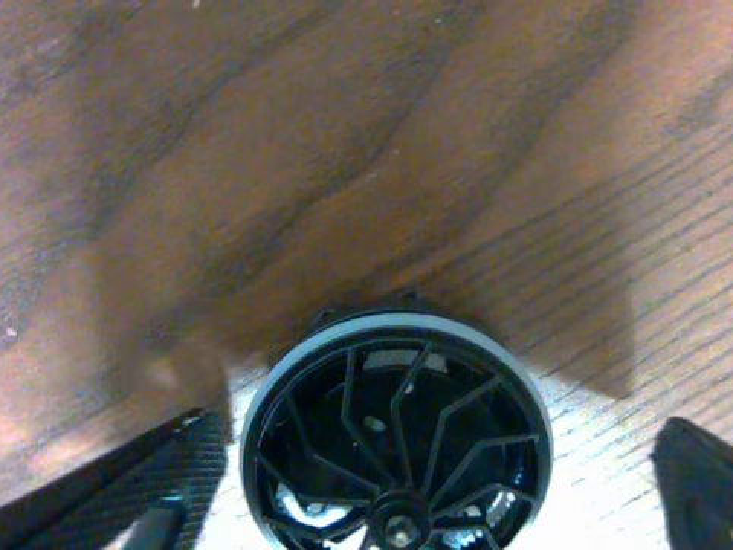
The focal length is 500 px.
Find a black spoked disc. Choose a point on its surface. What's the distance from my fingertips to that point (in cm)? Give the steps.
Where the fingertips would meet: pixel (432, 455), depth ≈ 9.5 cm
Black spoked disc: pixel (394, 413), depth ≈ 7.6 cm
Ahead = object depth − fingertip depth = 7.6 − 9.5 = -1.9 cm
Right of the fingertips ≈ -0.6 cm
Down from the fingertips ≈ -1.3 cm
Distance = √(ahead² + right² + down²) = √((-1.9)² + (-0.6)² + (-1.3)²) = 2.4 cm
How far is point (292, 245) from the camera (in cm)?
9.3
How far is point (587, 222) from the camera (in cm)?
9.7
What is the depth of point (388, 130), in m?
0.090
